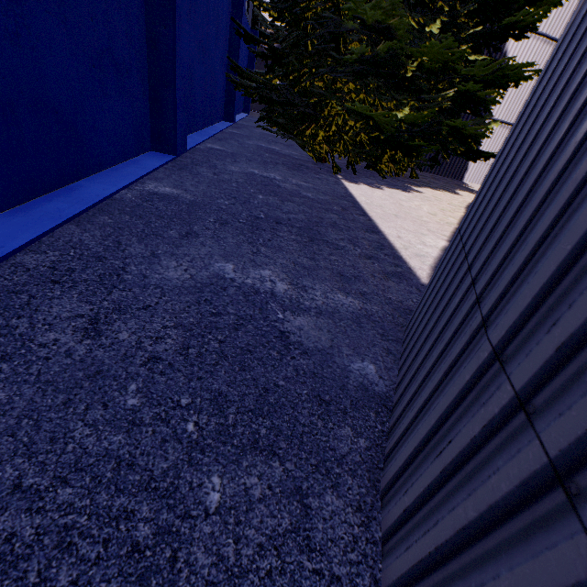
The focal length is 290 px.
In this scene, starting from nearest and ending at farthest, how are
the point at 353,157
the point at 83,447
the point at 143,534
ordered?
the point at 143,534 → the point at 83,447 → the point at 353,157

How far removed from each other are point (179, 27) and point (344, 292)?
19.3ft

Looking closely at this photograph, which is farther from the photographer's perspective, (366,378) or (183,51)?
(183,51)

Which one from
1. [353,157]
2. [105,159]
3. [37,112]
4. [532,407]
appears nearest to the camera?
[532,407]

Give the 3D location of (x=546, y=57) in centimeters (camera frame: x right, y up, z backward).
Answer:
(1077, 1006, -1251)

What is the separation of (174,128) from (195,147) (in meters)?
1.85

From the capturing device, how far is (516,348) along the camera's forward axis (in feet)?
2.71

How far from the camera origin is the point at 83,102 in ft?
12.2

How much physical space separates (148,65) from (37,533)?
6.86 meters

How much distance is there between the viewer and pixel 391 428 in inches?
67.2

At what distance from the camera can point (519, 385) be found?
77 centimetres

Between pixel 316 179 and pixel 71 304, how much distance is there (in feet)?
21.8

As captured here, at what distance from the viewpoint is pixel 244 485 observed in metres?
1.34

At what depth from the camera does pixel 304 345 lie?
221cm

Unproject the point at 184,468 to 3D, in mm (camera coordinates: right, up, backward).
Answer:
(-500, -804, -1351)

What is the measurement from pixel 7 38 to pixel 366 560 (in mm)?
4595

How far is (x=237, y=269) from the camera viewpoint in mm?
2941

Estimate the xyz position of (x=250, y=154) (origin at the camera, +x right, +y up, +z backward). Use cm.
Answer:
(-124, 405, -855)

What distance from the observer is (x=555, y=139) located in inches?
43.5

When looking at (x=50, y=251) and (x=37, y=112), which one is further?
(x=37, y=112)

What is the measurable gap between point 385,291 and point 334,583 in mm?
2531

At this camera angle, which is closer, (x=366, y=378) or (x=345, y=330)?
(x=366, y=378)

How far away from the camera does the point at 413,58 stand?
7695mm
